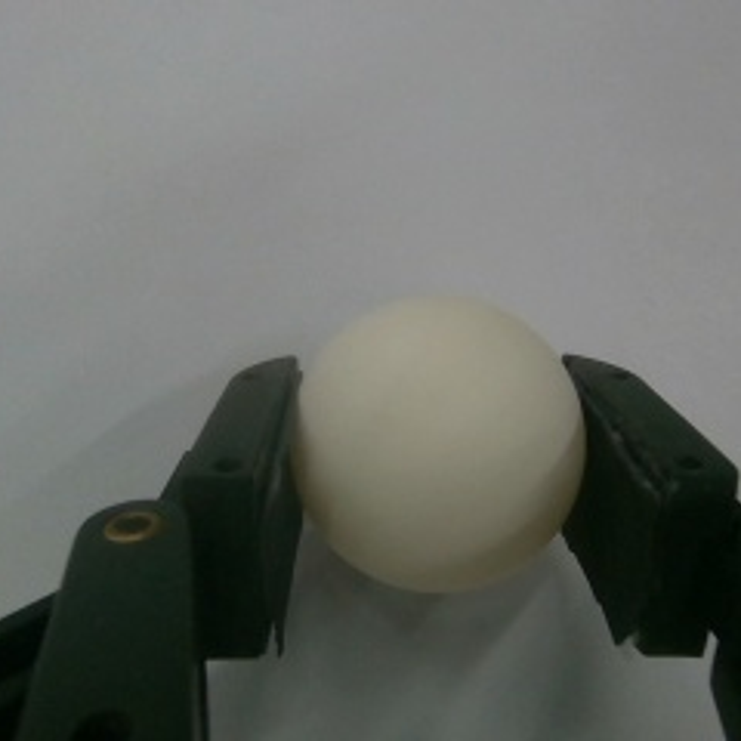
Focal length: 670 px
Can I get the width of the white ball at (x=439, y=449)? I need it in cm. -> 3.4
If I'm looking through this camera, how far away is the white ball at (x=439, y=449)? I need it in cm. -> 7.0
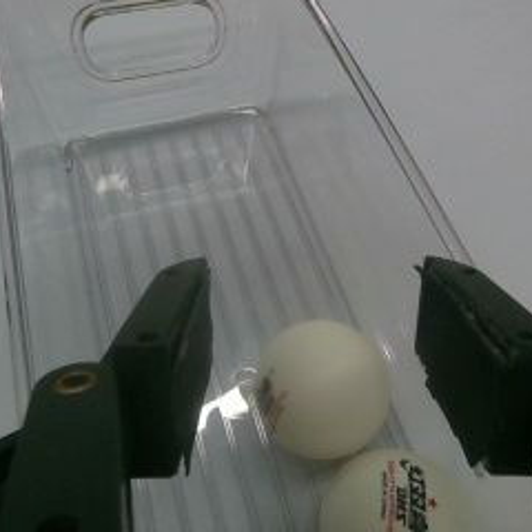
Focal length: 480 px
If I'm looking through this camera, how far away is the white ball at (x=322, y=382)? I need it in cm. -> 12.8
